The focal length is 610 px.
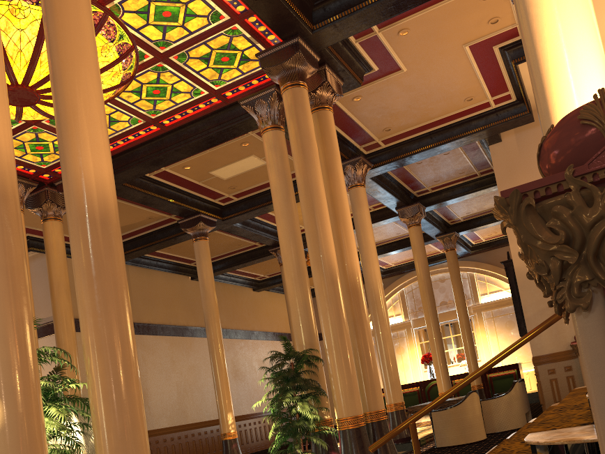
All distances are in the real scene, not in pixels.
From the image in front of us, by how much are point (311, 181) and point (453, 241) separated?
41.1ft

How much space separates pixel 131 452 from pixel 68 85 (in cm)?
261

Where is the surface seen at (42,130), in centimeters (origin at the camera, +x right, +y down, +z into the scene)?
(-412, -148, 1021)

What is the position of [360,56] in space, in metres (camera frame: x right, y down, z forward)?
(0.86, -2.52, 9.71)

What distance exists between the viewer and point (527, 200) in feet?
3.74

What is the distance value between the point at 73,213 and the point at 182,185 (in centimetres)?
902

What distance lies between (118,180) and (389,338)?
5.96m

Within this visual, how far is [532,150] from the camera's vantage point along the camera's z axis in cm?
1276

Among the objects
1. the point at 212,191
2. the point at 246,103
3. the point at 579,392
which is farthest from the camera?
the point at 212,191

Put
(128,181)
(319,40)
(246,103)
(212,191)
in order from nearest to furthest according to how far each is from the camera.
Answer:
(319,40), (246,103), (128,181), (212,191)

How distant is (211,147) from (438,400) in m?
7.27

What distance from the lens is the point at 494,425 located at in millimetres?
11041

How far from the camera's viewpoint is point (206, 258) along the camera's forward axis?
553 inches

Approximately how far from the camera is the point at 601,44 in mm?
3055

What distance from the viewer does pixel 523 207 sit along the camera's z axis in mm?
1148

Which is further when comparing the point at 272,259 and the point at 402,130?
the point at 272,259

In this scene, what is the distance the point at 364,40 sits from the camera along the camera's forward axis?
9.40 m

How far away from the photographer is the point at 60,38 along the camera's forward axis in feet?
15.4

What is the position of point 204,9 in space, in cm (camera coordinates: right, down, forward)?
(-123, -263, 817)

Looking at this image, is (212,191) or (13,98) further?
(212,191)

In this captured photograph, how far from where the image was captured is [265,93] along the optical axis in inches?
376

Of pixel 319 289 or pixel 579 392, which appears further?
pixel 319 289

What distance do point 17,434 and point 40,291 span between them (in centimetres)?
1304
